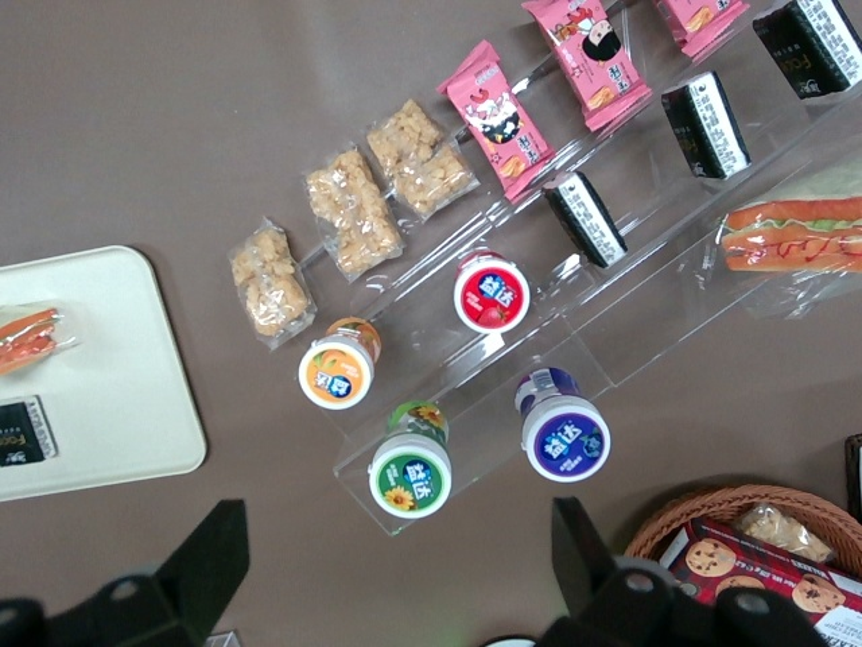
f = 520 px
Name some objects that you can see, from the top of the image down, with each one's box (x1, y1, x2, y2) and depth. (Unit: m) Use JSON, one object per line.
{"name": "pink snack packet", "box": [521, 0, 652, 131], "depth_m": 0.434}
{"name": "clear acrylic display rack", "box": [294, 0, 859, 535], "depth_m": 0.548}
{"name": "black snack box", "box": [753, 0, 862, 98], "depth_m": 0.360}
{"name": "pink snack packet", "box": [438, 40, 555, 202], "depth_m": 0.437}
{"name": "black snack box", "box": [663, 71, 750, 179], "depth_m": 0.368}
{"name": "wrapped crispy snack", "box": [366, 100, 478, 221], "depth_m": 0.471}
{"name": "wrapped crispy snack", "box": [306, 148, 404, 282], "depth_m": 0.487}
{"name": "black snack box", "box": [543, 171, 628, 268], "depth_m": 0.384}
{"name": "wrapped crispy snack", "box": [229, 218, 317, 349], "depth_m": 0.498}
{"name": "white tray", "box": [0, 247, 206, 501], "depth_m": 0.589}
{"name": "white lidded jar", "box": [454, 251, 531, 334], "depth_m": 0.375}
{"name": "white lidded jar", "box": [298, 317, 381, 410], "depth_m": 0.390}
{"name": "white lidded jar", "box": [515, 368, 611, 483], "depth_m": 0.333}
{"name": "black snack box", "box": [0, 396, 57, 468], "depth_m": 0.573}
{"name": "white lidded jar", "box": [369, 400, 453, 519], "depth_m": 0.342}
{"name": "brown wicker basket", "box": [626, 485, 862, 577], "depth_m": 0.543}
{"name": "wrapped crispy snack", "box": [737, 503, 834, 563], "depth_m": 0.552}
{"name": "red cookie box", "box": [660, 519, 862, 647], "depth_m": 0.515}

